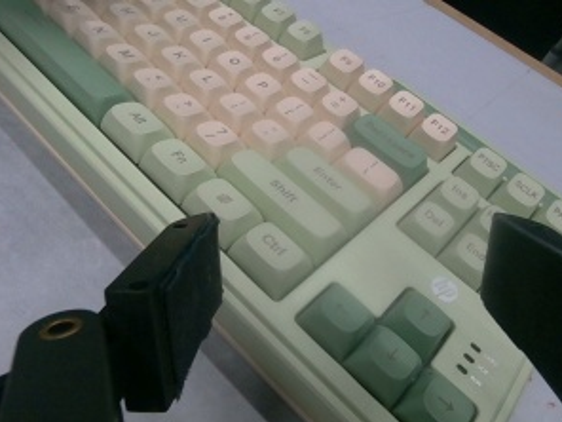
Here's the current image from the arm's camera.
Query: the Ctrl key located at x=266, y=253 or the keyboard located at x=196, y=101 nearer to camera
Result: The nearer one is the Ctrl key.
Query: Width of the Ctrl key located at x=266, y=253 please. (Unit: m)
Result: I'd say 0.022 metres.
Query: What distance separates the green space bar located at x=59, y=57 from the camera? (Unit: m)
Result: Estimated at 0.157 metres.
